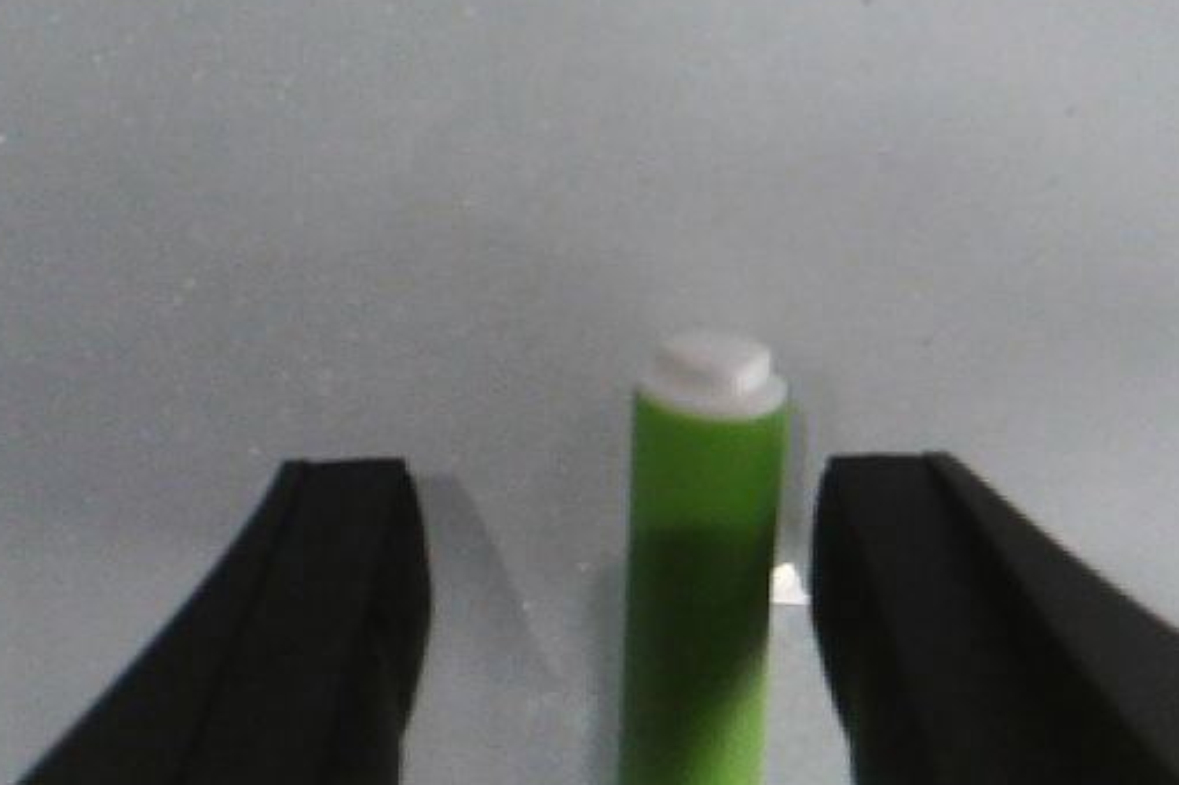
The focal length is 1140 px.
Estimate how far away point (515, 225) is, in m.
0.12
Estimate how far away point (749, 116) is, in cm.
12.2
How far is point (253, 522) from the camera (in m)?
0.10
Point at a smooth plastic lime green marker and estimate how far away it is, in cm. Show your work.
Location: (709, 399)
Endpoints: (629, 570), (770, 576)
Size in pixels = sqrt((770 - 629)^2 + (576 - 570)^2) = 141 px
True size ≈ 1.5 cm
Distance = focal length * true size / size in pixels = 1140 * 1.5 / 141 = 12.1 cm
